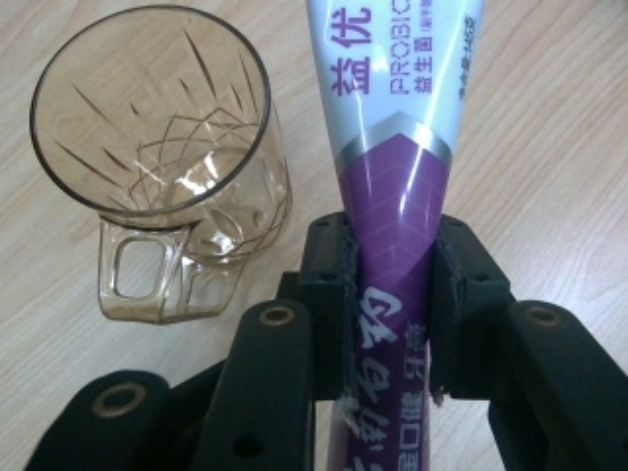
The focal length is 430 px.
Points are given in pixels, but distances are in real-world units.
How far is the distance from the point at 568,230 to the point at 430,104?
18.3cm

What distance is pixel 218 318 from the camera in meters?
0.222

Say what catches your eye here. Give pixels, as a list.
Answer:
- clear amber glass mug [159,167]

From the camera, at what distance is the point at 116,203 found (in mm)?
179

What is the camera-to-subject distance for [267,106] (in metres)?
0.140

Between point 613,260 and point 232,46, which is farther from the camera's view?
point 613,260

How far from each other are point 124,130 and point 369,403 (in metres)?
0.160

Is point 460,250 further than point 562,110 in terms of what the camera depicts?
No

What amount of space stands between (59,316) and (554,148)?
283 mm

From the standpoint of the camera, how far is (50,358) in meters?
0.222

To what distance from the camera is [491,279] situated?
2.94 inches

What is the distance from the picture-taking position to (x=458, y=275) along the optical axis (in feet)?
0.253

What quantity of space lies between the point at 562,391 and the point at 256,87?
0.146m

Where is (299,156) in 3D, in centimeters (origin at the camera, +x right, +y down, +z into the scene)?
(-0.8, -4.5, 24.3)

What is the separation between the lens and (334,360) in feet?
0.264

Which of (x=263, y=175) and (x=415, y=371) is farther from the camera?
(x=263, y=175)

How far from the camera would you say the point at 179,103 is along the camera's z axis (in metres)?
0.202

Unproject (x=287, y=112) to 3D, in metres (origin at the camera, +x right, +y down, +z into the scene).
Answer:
(-0.015, -0.072, 0.250)
